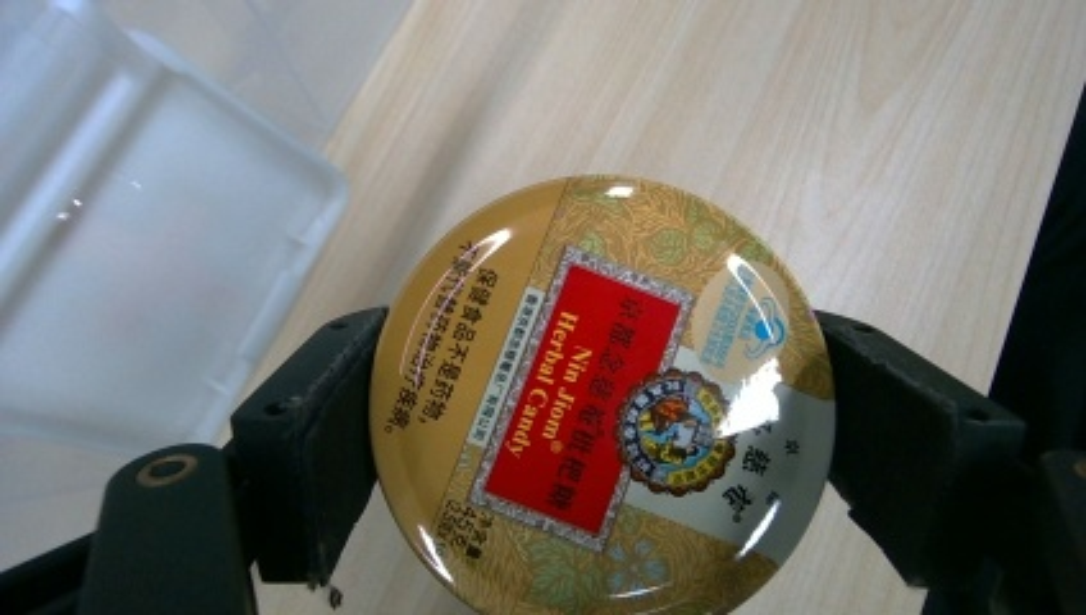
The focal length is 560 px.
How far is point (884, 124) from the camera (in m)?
0.195
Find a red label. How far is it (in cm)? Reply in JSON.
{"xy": [557, 470], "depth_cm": 7.7}
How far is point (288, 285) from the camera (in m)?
0.120
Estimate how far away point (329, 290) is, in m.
0.174
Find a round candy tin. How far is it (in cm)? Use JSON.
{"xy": [600, 403], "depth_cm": 7.8}
